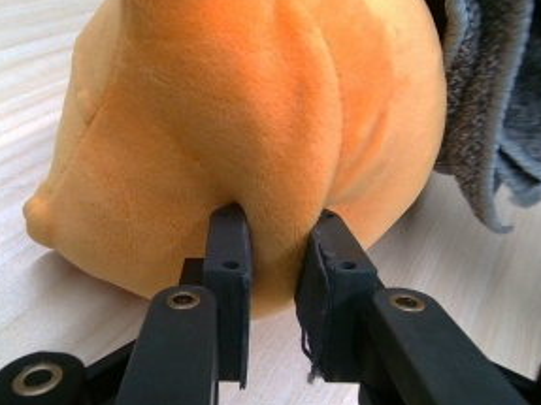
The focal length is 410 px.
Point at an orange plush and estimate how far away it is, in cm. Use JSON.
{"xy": [255, 100], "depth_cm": 8.3}
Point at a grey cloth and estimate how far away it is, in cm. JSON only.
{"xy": [513, 119], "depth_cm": 15.9}
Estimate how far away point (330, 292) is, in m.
0.077
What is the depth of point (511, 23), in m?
0.135
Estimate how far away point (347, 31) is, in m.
0.093
